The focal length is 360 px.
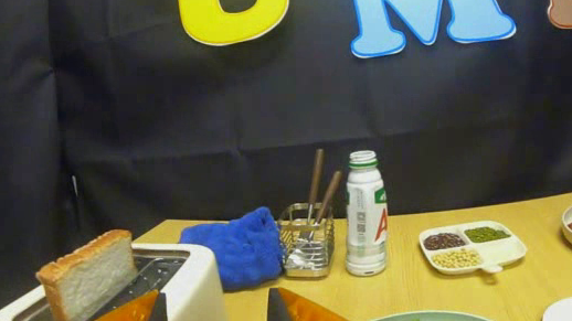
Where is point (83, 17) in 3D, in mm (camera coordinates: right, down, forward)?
(-551, -469, 822)

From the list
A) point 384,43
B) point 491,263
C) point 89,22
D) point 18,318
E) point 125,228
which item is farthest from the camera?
point 125,228

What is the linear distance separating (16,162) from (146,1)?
0.605 metres

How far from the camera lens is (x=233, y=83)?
2.562 ft

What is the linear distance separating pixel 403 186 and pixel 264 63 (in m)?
0.420

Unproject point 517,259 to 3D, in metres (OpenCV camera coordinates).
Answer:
(0.362, 0.170, 0.448)

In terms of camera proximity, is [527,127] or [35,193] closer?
[527,127]

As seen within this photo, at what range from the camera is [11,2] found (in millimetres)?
699

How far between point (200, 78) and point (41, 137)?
512mm

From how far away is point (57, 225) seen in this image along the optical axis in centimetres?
89.8

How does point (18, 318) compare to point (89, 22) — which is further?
point (89, 22)

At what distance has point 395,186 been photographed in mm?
734

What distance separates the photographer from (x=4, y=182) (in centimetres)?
72.8

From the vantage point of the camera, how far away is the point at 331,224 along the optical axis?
1.897ft

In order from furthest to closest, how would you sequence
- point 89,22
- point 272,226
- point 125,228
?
point 125,228, point 89,22, point 272,226

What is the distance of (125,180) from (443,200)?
79.1cm

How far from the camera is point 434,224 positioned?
66.6 cm

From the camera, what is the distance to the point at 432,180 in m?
0.713

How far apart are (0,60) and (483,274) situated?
1.177 m

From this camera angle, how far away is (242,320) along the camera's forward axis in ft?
1.397

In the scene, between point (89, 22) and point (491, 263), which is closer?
point (491, 263)

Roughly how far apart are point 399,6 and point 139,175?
0.779 metres

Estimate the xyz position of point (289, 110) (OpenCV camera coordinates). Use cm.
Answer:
(1.0, -12.0, 76.1)
